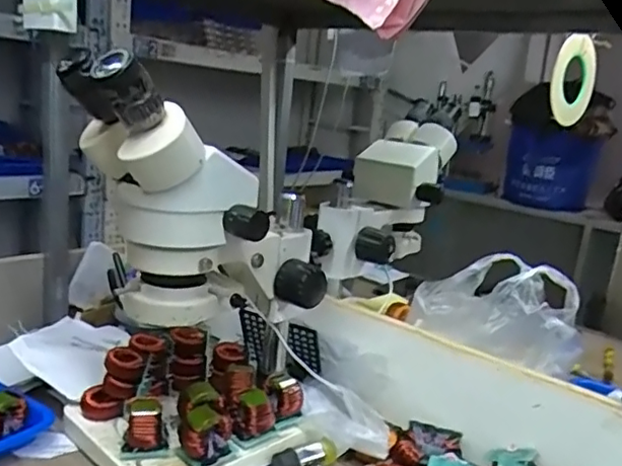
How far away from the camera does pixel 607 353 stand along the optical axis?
1086mm

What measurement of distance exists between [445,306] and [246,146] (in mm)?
1534

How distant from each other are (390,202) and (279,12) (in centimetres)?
39.0

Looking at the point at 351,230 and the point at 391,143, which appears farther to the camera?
the point at 391,143

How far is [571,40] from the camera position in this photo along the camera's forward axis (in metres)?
0.956

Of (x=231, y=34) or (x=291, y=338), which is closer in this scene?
(x=291, y=338)

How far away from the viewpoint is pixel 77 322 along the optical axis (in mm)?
864

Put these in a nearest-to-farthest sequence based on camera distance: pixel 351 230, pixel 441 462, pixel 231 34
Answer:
1. pixel 441 462
2. pixel 351 230
3. pixel 231 34

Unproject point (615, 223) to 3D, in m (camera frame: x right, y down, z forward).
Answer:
(0.983, -0.031, 1.943)

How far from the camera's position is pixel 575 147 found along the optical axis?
2.077 metres

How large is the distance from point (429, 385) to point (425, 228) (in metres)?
1.940

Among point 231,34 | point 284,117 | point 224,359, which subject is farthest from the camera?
point 231,34

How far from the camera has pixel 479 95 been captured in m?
2.327

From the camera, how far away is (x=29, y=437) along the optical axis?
0.630m

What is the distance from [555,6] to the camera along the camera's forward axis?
0.947 m

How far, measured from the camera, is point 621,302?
1.931 m

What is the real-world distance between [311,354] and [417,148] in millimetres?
375

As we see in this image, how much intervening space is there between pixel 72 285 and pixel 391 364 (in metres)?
0.488

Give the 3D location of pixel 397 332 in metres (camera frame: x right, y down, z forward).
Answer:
(0.109, 0.127, 0.763)

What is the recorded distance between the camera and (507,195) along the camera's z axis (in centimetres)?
223.8

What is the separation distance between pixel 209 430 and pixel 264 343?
198mm

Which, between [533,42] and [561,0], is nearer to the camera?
[561,0]

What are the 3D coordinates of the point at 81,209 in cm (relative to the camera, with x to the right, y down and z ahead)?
(-61.2, -6.4, 160.6)
